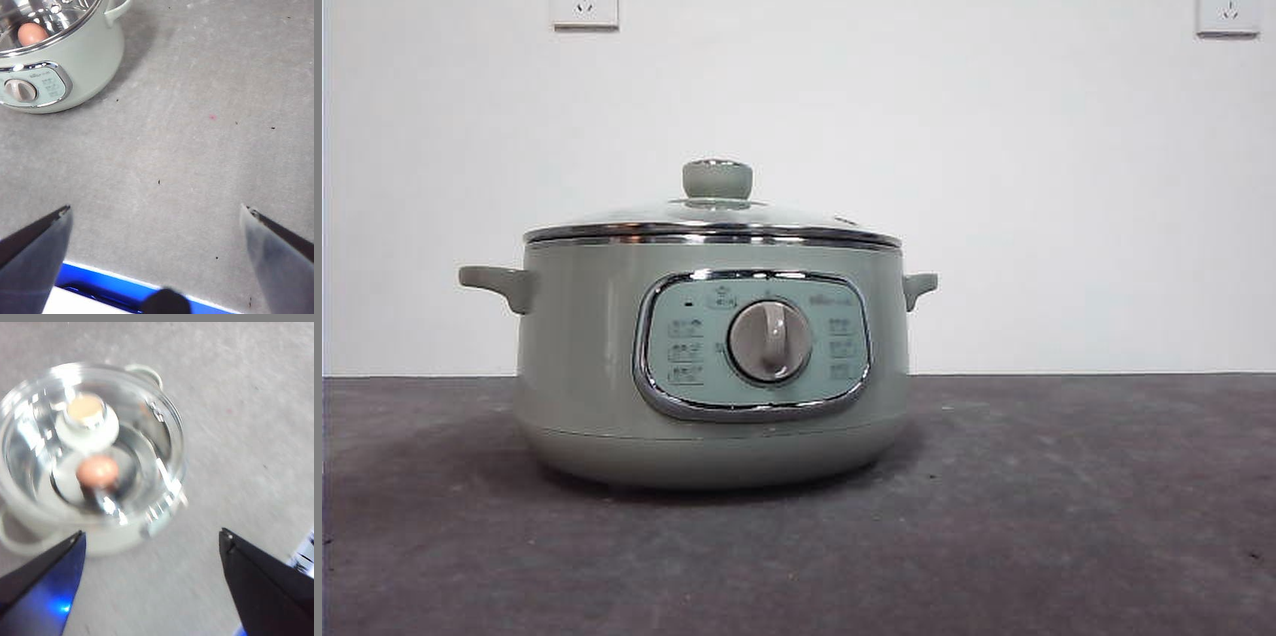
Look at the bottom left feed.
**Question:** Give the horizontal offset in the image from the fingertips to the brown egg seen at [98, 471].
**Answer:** left 5.8 centimetres

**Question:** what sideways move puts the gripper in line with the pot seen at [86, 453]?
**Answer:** left 7.2 centimetres

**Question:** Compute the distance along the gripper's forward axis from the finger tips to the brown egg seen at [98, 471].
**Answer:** 18.0 centimetres

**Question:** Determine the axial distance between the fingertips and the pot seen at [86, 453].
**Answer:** 20.0 centimetres

